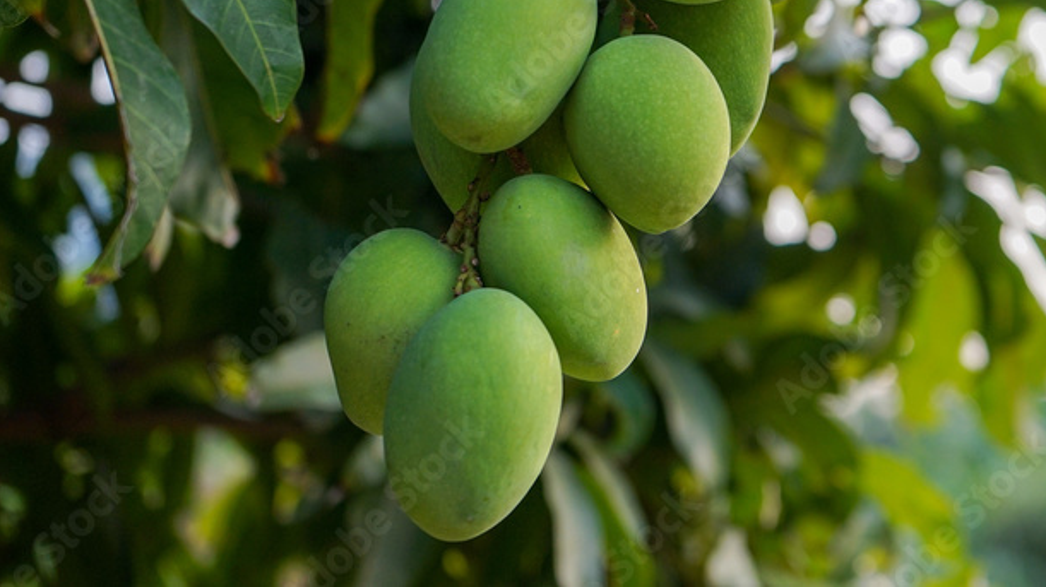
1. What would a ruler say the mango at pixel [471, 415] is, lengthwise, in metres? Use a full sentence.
End to end, the mango at pixel [471, 415] spans about 0.095 m.
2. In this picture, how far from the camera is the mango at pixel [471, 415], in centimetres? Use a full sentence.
Looking through the camera, the mango at pixel [471, 415] is about 73.9 cm away.
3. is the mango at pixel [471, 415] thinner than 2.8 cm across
No
